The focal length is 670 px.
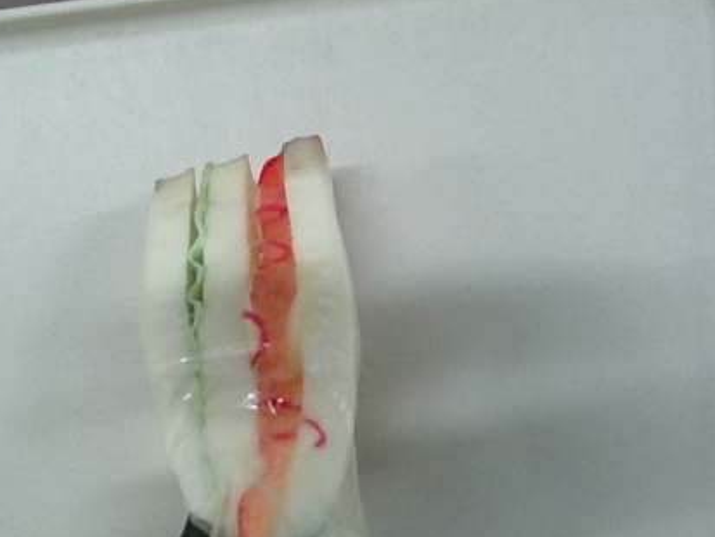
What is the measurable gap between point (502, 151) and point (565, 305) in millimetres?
59

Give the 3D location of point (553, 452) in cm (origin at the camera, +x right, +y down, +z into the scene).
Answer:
(7.1, 6.7, 24.6)

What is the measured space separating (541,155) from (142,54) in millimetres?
137

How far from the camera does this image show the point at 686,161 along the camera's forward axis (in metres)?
0.24

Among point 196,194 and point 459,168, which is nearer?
point 196,194

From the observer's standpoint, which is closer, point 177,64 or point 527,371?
point 177,64

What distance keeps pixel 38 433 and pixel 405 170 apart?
15.4 cm

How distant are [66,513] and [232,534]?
0.13 metres

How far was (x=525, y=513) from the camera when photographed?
0.810 ft

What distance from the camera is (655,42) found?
23.9 cm

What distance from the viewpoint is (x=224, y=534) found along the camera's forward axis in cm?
12.9

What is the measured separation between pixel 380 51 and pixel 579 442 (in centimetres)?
15.5

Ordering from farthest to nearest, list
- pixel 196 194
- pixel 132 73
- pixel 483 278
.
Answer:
pixel 483 278, pixel 132 73, pixel 196 194

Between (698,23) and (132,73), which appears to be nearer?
(132,73)

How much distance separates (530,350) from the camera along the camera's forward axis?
0.793 ft

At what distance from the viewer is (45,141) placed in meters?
0.21

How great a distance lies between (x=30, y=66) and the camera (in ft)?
0.69

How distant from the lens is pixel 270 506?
0.13 metres

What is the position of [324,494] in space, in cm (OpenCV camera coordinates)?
(-0.7, 4.6, 13.5)

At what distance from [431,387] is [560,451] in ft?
0.18

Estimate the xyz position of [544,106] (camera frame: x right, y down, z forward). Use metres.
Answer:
(0.063, -0.055, 0.235)

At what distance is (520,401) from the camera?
243 millimetres

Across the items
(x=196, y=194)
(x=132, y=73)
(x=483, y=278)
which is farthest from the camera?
(x=483, y=278)
